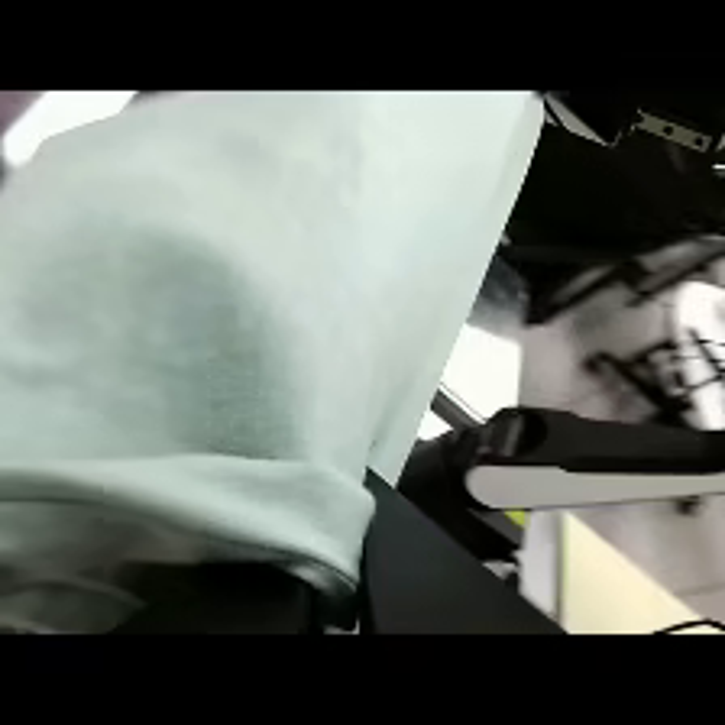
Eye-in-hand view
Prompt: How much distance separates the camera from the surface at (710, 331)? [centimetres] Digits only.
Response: 169.3

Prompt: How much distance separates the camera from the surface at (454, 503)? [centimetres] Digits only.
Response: 74.8

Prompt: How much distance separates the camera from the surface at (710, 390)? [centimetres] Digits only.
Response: 157.3

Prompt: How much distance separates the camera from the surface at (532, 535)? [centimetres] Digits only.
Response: 88.8

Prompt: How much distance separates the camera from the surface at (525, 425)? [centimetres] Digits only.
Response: 73.0

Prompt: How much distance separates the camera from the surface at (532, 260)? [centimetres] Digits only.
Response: 172.3

